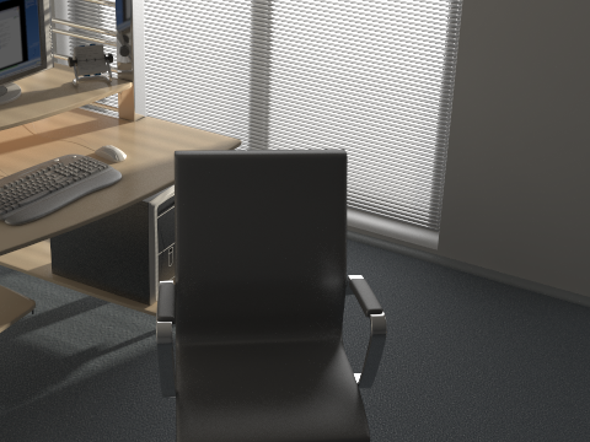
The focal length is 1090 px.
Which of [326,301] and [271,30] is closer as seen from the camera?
[326,301]

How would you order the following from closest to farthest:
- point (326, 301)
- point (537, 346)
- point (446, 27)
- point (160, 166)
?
1. point (326, 301)
2. point (160, 166)
3. point (537, 346)
4. point (446, 27)

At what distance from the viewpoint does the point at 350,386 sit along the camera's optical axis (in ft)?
9.73

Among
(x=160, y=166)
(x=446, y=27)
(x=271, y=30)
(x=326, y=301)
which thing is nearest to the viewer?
(x=326, y=301)

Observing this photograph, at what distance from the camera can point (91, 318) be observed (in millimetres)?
4209

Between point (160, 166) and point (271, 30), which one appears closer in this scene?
point (160, 166)

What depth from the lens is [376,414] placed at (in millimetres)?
3738

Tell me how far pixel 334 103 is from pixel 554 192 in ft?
3.37

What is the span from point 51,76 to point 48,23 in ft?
0.70

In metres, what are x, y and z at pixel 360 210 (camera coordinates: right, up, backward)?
(0.29, 0.05, -4.84)

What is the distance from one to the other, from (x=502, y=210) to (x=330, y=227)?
1.52 meters

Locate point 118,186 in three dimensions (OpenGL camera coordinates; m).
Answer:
(-0.57, 0.12, -3.56)

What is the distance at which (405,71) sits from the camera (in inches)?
176

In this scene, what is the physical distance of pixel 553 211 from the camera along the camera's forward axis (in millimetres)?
4315

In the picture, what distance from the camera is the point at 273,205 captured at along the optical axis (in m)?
3.08

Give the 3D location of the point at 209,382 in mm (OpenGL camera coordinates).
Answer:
(-226, -430, -2981)

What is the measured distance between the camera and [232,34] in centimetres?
481

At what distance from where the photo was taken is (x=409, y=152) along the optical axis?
459 centimetres

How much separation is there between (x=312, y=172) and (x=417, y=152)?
1.58m

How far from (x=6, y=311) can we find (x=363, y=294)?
137 cm

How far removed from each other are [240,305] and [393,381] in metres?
0.98

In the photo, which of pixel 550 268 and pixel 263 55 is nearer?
pixel 550 268

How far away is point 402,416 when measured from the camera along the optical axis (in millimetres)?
3729
